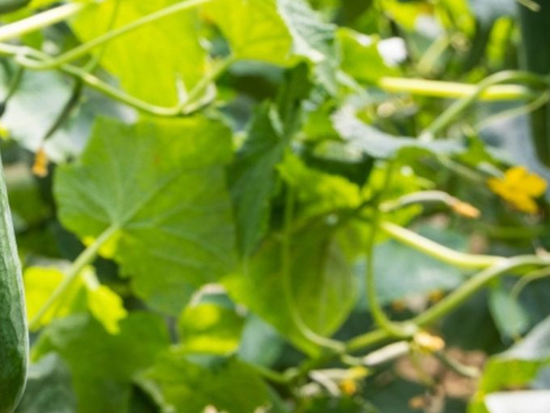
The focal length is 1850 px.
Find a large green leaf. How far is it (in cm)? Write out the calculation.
Position in the image: (155, 203)
Edges: (104, 118), (201, 286)
Size in pixels = sqrt((201 - 104)**2 + (286 - 118)**2) = 194 px
Physical size ~ 12.2 cm
Distance = focal length * physical size / size in pixels = 1850 * 12.2 / 194 = 116.3 cm
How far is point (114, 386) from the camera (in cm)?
124.5
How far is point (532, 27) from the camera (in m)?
1.27
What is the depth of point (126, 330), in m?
1.24
